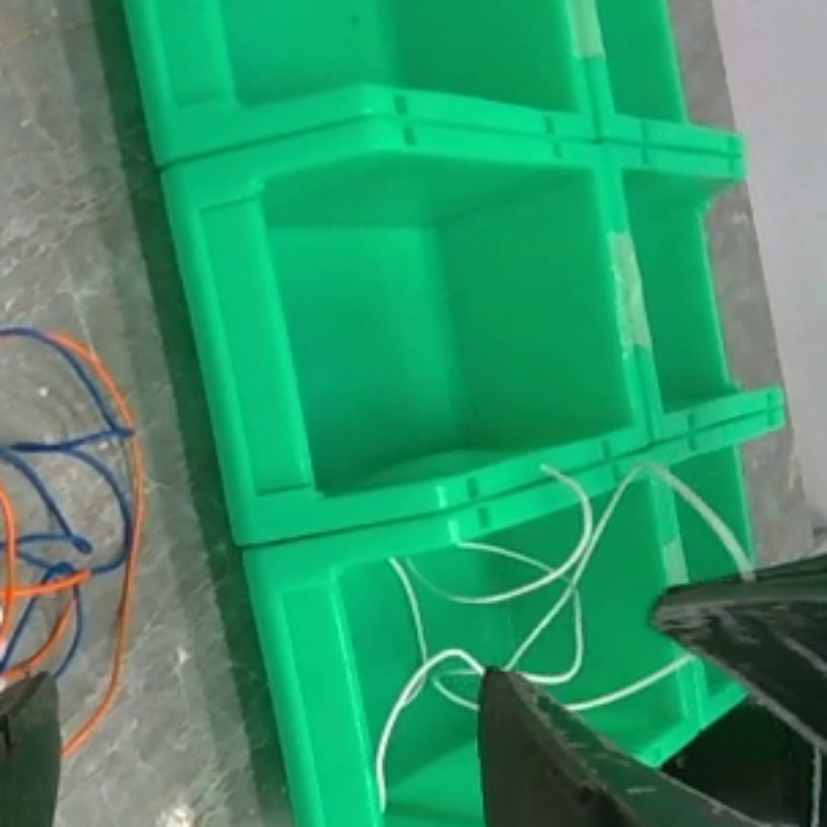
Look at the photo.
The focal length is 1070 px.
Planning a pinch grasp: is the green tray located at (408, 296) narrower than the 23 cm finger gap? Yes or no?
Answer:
yes
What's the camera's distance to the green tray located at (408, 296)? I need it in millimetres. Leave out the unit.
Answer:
447
